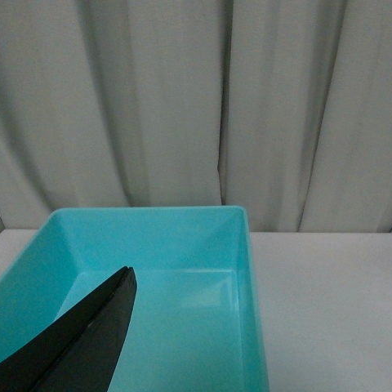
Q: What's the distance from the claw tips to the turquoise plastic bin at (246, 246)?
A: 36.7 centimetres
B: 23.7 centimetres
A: B: 23.7 centimetres
